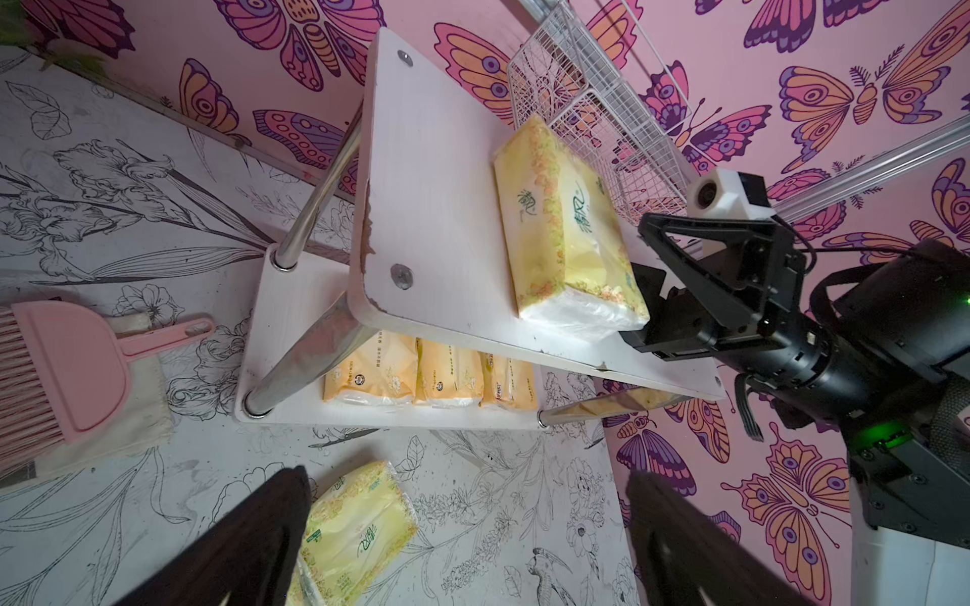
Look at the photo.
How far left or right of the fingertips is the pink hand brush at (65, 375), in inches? left: 14.0 inches
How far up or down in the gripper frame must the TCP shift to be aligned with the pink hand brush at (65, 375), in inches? down: 4.1 inches
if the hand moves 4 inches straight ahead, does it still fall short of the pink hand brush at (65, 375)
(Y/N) Y
